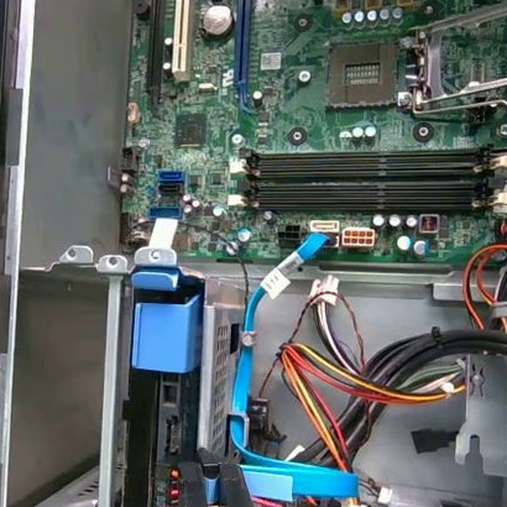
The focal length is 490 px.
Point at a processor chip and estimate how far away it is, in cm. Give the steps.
Position in the image: (362, 69)
Endpoints: (329, 75), (396, 75)
Apparent size = 396 - 329 = 67 px
Actual size ≈ 4.0 cm
Distance = focal length · actual size / apparent size = 490 · 4.0 / 67 = 29.3 cm
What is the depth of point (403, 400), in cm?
24.2
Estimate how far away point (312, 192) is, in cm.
30.4
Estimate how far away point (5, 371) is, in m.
0.20
